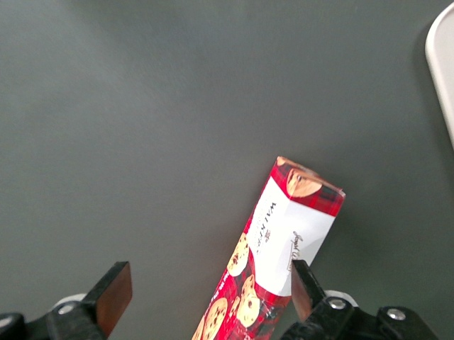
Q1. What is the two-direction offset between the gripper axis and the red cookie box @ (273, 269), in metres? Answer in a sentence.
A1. The alignment correction needed for the red cookie box @ (273, 269) in the tool frame is 0.047 metres right and 0.030 metres down.

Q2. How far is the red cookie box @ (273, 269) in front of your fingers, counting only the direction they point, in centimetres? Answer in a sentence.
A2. The approach depth from the fingertips to the red cookie box @ (273, 269) is about 4.4 centimetres.

